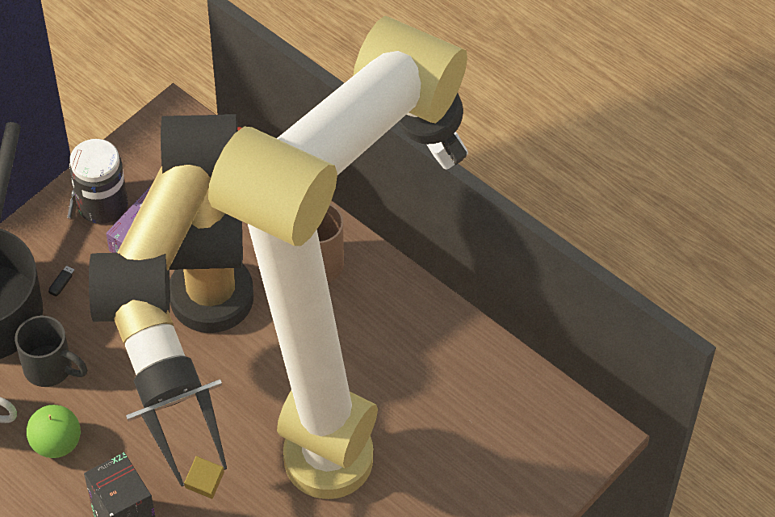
Query: Distance of the plug at <60, 281> from camera < 2.3 m?
Result: no
Query: Estimate depth: the mug at <46, 352>.
Result: 2.87 m
Query: Tell me how far into the scene the spot at <564, 460> sits, measured from the camera.
Result: 2.78 m
